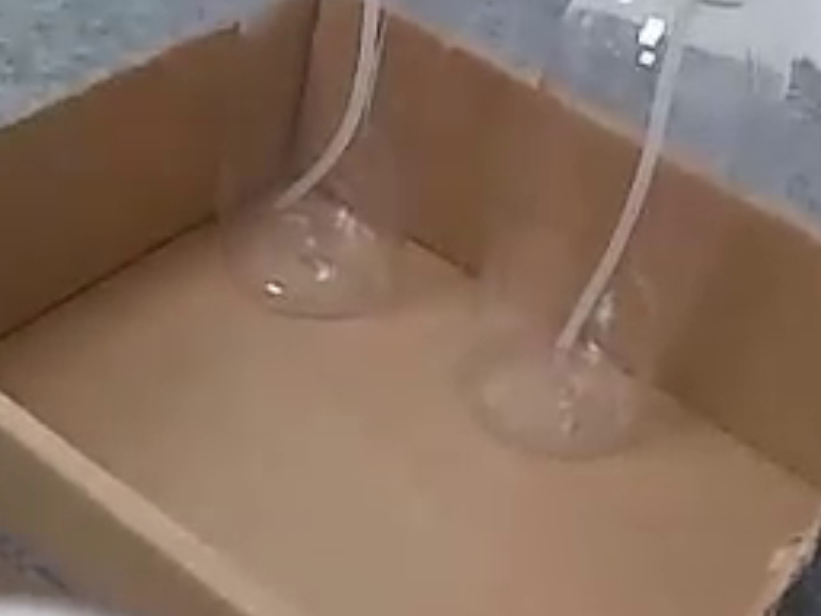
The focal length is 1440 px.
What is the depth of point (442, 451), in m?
0.295
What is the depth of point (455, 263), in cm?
33.8
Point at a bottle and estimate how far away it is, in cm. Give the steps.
Position in the image: (675, 49)
Edge pixels: (558, 43), (790, 117)
Span in the image = sqrt((790 - 558)^2 + (117 - 43)^2) = 244 px
Actual span ≈ 4.3 cm
Distance = focal length * actual span / span in the image = 1440 * 4.3 / 244 = 25.4 cm
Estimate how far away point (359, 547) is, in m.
0.273
